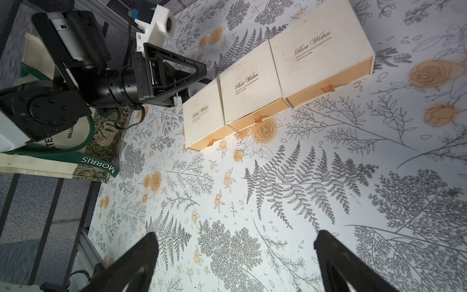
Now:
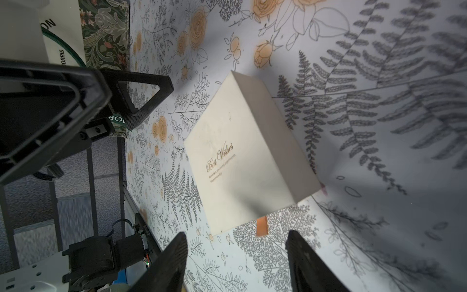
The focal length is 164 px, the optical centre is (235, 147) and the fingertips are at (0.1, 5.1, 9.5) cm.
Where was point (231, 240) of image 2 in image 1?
[208, 270]
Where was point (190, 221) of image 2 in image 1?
[171, 261]
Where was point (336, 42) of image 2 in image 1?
[268, 161]
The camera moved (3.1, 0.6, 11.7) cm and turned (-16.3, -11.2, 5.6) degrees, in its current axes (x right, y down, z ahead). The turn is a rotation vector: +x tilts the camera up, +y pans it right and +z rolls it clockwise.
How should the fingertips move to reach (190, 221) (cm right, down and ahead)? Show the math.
Match in image 1: (171, 261)
Lens distortion: small
Corrected for the turn = (171, 261) rotated by (16.3, 11.2, -5.6) degrees = (219, 202)
Disparity in x = 219 - 190 = 29 px
Pixels from centre = 219 - 235 = -16 px
Depth = (focal length * move right - pixels from centre * move ahead) / disparity = (164 * 3.1 - (-16) * 11.7) / 29 = (508.4 - (-187.2)) / 29 = 695.6 / 29 = 24.0 cm
Right of the camera: about -6.7 cm
Down from the camera: about 10.1 cm
Offset = (right, down, depth) - fingertips = (-6.7, 10.1, 24.0) - (0.1, 5.1, 9.5) = (-6.8, 5.0, 14.5) cm
Would closing now pinch that exact spot? no
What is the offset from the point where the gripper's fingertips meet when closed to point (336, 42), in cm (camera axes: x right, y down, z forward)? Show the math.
Match in image 1: (268, 161)
Lens distortion: small, but non-square pixels can throw off triangulation
Depth: about 9.7 cm
Right of the camera: about 5.9 cm
Down from the camera: about -5.7 cm
Offset = (right, down, depth) - fingertips = (5.9, -5.7, 9.7) - (0.1, 5.1, 9.5) = (5.8, -10.8, 0.2) cm
Would closing now pinch that exact spot? no
